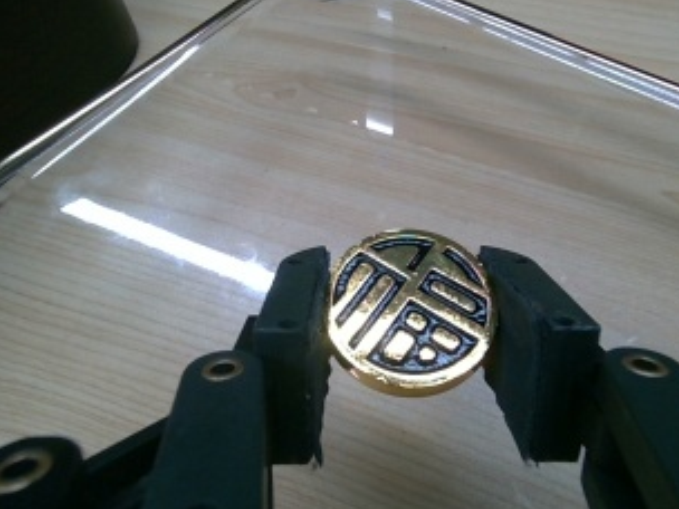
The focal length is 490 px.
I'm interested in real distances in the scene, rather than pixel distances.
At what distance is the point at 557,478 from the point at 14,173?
0.22 m

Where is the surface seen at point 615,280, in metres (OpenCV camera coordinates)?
(0.092, 0.009, 0.158)

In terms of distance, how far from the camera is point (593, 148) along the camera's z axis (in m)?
0.19

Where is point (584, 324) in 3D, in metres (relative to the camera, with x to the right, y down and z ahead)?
(0.036, 0.010, 0.069)

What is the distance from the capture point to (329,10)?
248mm

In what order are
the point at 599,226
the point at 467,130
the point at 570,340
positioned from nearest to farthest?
the point at 570,340 → the point at 599,226 → the point at 467,130

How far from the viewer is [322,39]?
23.6cm

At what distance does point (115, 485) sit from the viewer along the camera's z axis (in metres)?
0.06

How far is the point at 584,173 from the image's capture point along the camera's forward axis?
182 millimetres

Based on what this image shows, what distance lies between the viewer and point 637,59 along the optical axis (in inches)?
8.43

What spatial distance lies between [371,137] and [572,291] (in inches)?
3.84

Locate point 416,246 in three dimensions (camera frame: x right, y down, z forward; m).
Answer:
(0.015, -0.002, 0.096)

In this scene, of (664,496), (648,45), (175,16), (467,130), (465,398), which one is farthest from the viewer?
(175,16)

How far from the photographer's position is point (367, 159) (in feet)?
0.63

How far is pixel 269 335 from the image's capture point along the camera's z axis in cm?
7.2

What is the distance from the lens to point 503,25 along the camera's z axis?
232 mm

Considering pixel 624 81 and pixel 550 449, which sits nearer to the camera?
pixel 550 449

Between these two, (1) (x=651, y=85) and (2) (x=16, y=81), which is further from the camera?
(1) (x=651, y=85)

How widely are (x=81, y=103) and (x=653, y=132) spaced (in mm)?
241

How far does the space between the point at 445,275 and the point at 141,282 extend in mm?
119

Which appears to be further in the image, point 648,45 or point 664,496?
point 648,45

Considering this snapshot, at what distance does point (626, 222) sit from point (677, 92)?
7.9 centimetres
